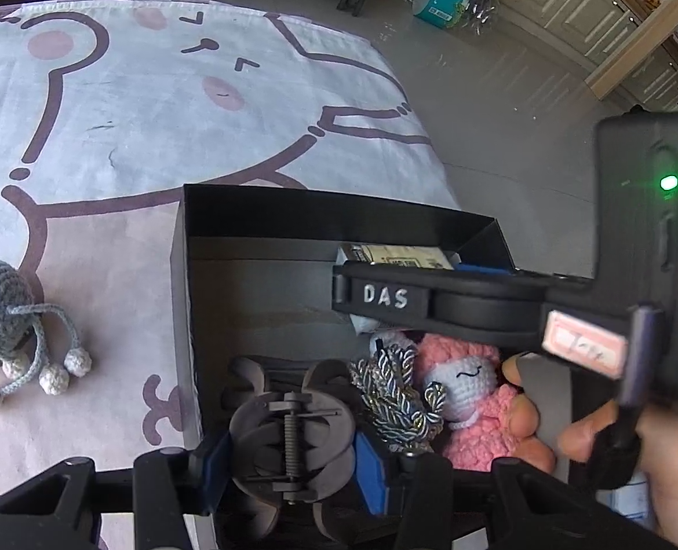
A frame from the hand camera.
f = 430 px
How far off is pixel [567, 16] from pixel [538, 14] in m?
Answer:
about 0.17 m
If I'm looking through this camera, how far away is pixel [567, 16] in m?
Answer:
about 1.46 m
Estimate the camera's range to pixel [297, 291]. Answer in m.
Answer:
about 0.26 m
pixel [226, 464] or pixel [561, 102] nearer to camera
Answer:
pixel [226, 464]
